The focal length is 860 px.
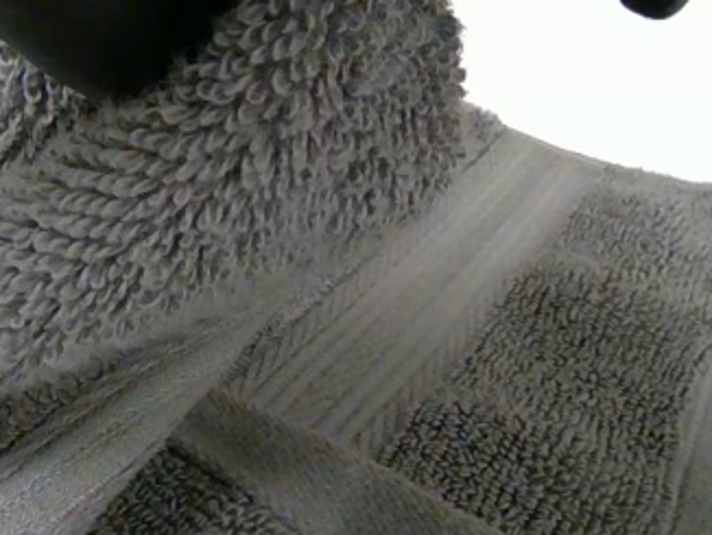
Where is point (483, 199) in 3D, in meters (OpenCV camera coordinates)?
(0.037, -0.020, 0.251)

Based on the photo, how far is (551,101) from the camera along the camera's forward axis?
0.466m

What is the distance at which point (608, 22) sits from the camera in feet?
1.803

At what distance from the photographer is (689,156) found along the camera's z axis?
1.413 feet

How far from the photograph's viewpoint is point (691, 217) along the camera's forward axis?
256 millimetres

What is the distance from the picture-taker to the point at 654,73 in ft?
1.634

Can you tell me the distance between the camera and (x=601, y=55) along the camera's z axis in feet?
1.687

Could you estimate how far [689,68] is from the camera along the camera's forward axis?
50.2 centimetres

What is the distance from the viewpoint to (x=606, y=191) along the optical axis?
0.261 metres

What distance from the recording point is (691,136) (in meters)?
0.445
